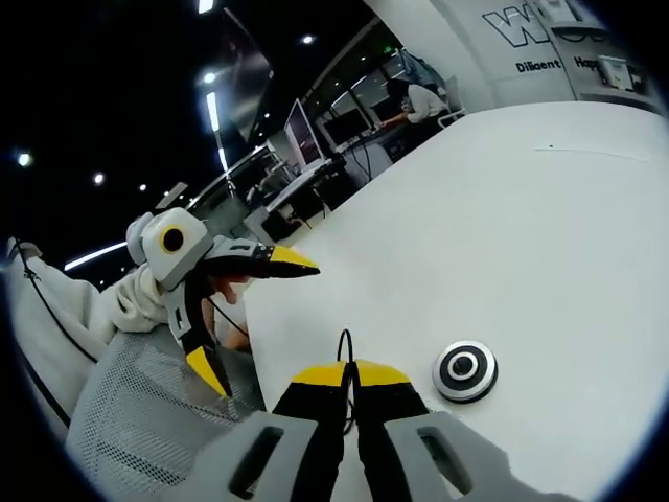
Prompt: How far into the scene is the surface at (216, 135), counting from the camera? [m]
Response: 3.18 m

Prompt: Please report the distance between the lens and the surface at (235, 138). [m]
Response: 3.66 m

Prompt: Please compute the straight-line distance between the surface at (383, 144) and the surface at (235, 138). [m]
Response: 3.40 m

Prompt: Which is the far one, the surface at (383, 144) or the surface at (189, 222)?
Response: the surface at (383, 144)

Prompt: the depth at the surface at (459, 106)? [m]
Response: 1.52 m

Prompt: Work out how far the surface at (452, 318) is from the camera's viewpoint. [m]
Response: 0.16 m

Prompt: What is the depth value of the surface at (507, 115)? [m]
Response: 0.49 m

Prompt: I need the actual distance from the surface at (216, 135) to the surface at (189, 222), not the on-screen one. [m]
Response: 4.37 m

